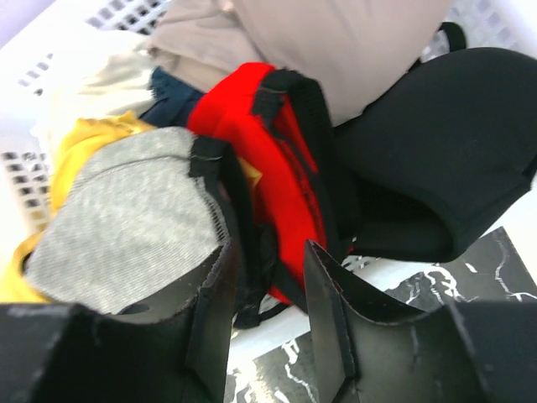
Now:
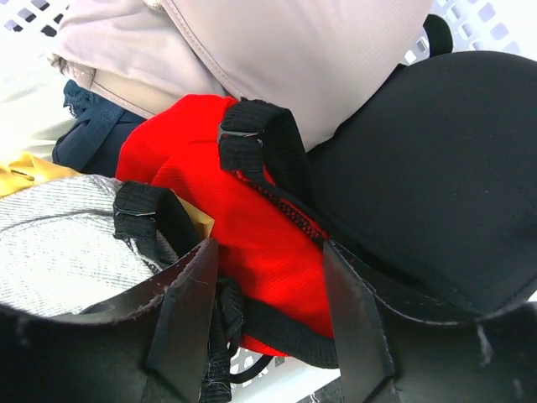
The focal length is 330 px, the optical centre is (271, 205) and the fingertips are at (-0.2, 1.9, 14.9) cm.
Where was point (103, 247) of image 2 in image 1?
[177, 185]
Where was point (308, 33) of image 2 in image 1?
[344, 29]
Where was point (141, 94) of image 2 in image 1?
[210, 77]
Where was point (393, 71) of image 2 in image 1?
[411, 66]
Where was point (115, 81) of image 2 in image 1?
[192, 66]
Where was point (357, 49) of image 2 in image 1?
[382, 46]
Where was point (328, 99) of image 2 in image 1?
[357, 83]
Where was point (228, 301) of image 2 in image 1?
[265, 244]
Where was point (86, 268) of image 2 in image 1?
[160, 204]
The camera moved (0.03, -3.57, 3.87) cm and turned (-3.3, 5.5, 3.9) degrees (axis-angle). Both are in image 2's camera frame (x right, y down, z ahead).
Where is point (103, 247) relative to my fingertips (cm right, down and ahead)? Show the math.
Match in image 1: (177, 185)
Lens distortion: small
Without the rotation = (177, 185) rotated by (3.3, -5.5, -3.9) degrees = (139, 173)
Disparity in y = 173 − 247 = -74 px
Pixels from centre = 173 − 205 = -32 px
Depth = (focal length × move down − pixels from centre × move ahead) / disparity = (330 × (-3.57) − (-32) × 3.87) / (-74) = (-1178.1 − (-123.84)) / (-74) = -1054.26 / (-74) = 14.2 cm
Right of the camera = (x − centre x) × depth / focal length = (103 − 271) × 14.2 / 330 = -7.2 cm
Down from the camera = (y − centre y) × depth / focal length = (247 − 205) × 14.2 / 330 = 1.8 cm
Offset = (right, down, depth) − fingertips = (-7.2, 1.8, 14.2) − (-0.2, 1.9, 14.9) = (-7.0, -0.1, -0.7) cm
If I closed now, would that point be between the fingertips? no
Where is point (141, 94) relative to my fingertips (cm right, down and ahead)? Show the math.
Match in image 1: (210, 77)
Lens distortion: small
Without the rotation = (210, 77) rotated by (3.3, -5.5, -3.9) degrees = (165, 57)
Disparity in y = 57 − 94 = -37 px
Pixels from centre = 57 − 205 = -148 px
Depth = (focal length × move down − pixels from centre × move ahead) / disparity = (330 × (-3.57) − (-148) × 3.87) / (-37) = (-1178.1 − (-572.76)) / (-37) = -605.34 / (-37) = 16.4 cm
Right of the camera ≈ -6.6 cm
Down from the camera ≈ -5.6 cm
Offset = (right, down, depth) − fingertips = (-6.6, -5.6, 16.4) − (-0.2, 1.9, 14.9) = (-6.4, -7.5, 1.5) cm
If I closed now, would that point be between the fingertips? no
